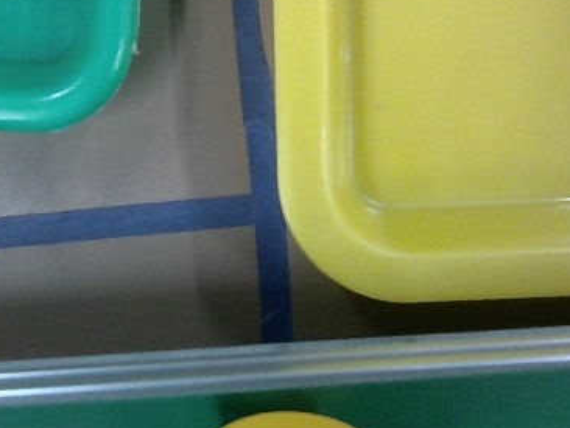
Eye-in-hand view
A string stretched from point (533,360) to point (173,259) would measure 11.2 cm.
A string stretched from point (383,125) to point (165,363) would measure 10.1 cm.
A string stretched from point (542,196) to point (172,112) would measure 11.9 cm.
